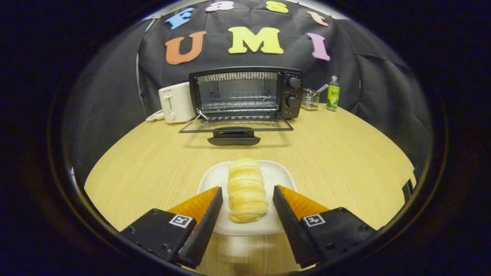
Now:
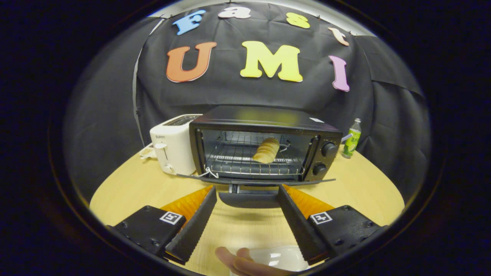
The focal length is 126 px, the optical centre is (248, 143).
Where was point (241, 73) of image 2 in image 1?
[229, 51]
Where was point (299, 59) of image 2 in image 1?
[279, 36]
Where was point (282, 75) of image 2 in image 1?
[264, 49]
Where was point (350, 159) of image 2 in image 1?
[335, 112]
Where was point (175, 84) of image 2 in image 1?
[174, 66]
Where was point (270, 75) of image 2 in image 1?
[254, 50]
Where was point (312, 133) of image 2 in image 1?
[276, 70]
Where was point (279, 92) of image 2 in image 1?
[263, 62]
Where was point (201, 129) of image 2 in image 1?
[197, 76]
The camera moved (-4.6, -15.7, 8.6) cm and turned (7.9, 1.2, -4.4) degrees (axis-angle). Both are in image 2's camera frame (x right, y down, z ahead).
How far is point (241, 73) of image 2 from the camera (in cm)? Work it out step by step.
In image 1: (229, 51)
Lens distortion: too large to triangulate
Estimated depth: about 55.6 cm
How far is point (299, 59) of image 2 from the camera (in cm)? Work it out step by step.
In image 1: (279, 36)
Lens distortion: too large to triangulate
Estimated depth: about 53.7 cm
